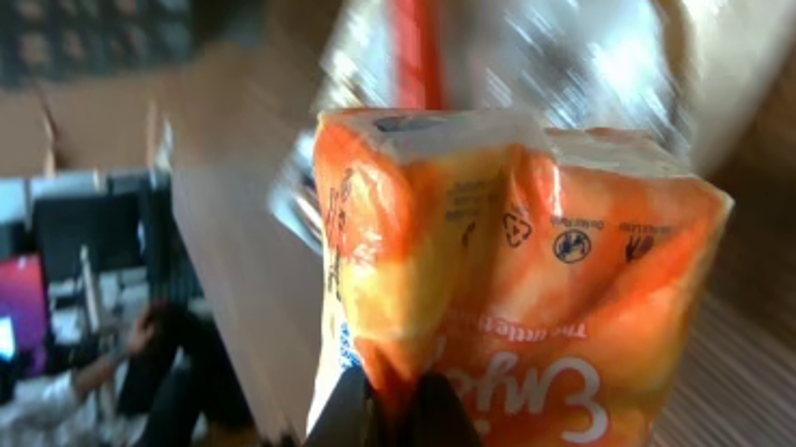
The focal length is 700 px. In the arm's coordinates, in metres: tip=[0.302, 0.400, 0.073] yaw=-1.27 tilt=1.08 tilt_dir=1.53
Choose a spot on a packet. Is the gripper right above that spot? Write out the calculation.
Packet: pixel (525, 236)
Where the gripper would land: (763, 311)
Error right in the image ≈ 0.010 m (as if seen from straight overhead; perspective puts the point's pixel left of the landing spot)
Error up in the image ≈ 0.025 m
Image right, in the arm's axes = (cos(yaw), sin(yaw)) = (cos(-1.27), sin(-1.27)) = (0.296, -0.955)
Image up, in the arm's axes = (-sin(yaw), cos(yaw)) = (0.955, 0.296)
Move = error right × image right + error up × image up = 0.010 × (0.296, -0.955) + 0.025 × (0.955, 0.296) = (0.027, -0.002) m
New position = tip + move = (0.302, 0.400) + (0.027, -0.002) = (0.329, 0.398) m
Length of the move = √(0.027² + (-0.002)²) = 0.027 m
Lined up (within 0.02 m)? 0.027 ≥ 0.02, so no
